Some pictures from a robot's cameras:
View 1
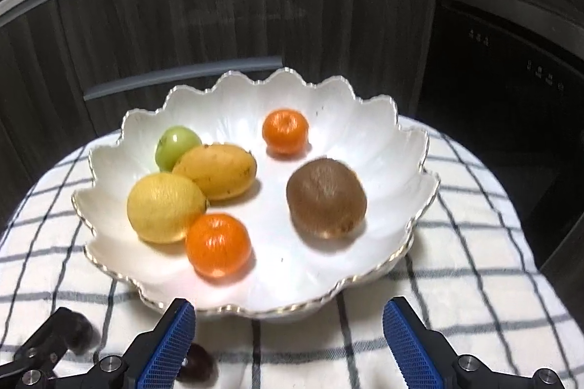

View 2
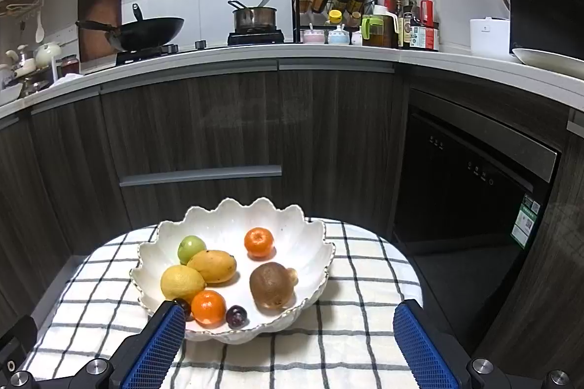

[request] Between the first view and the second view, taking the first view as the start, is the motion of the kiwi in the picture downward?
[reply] yes
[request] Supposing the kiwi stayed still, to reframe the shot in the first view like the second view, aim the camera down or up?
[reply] up
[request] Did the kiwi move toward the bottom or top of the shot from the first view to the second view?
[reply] bottom
